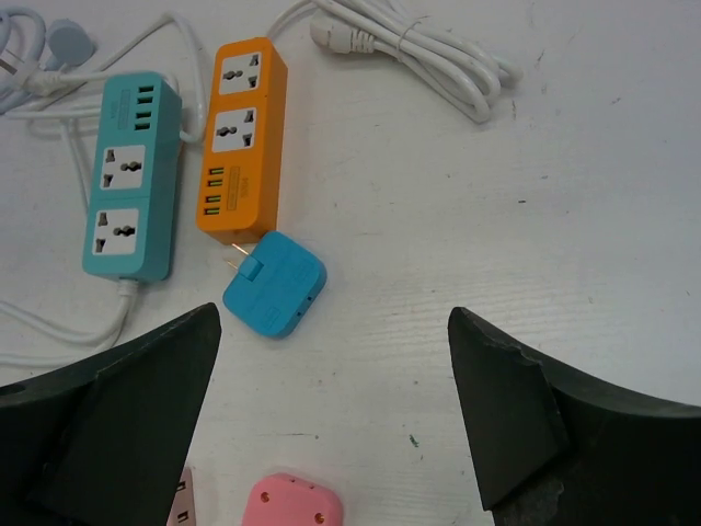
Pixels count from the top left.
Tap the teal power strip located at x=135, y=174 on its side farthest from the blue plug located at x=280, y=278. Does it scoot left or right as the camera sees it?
right
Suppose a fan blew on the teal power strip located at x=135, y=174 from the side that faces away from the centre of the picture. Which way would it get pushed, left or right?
right
